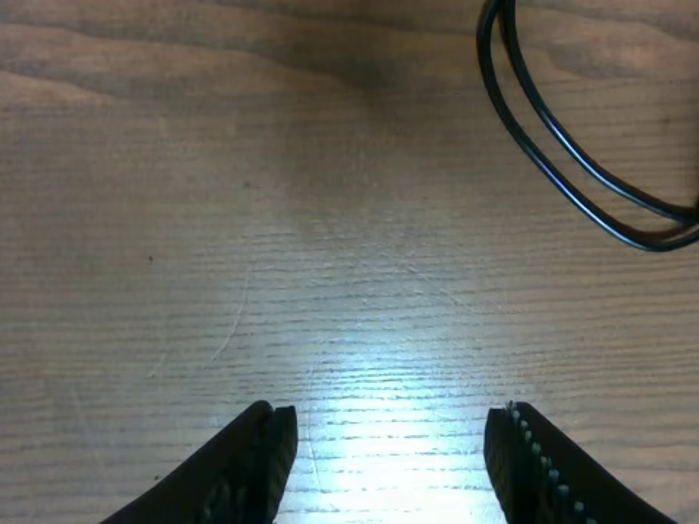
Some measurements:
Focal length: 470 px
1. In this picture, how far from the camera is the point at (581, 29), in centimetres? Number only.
17.2
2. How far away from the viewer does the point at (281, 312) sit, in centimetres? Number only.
19.1
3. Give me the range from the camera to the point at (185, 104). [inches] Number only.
7.0
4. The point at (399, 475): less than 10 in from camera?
yes
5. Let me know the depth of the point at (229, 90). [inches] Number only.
7.0
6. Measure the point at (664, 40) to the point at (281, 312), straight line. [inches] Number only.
7.3
